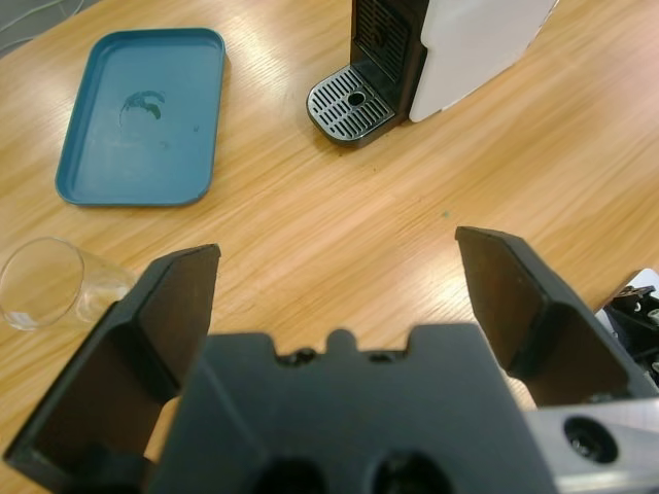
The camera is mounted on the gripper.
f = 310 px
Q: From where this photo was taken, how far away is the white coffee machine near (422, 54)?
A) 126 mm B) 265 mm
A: B
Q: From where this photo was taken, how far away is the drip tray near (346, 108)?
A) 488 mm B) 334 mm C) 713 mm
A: B
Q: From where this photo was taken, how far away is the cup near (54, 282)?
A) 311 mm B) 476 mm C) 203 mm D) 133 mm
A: A
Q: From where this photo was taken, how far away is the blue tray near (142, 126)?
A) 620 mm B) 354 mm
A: B
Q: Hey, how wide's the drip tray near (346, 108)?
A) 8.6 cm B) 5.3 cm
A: A
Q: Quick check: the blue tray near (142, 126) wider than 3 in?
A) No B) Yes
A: B
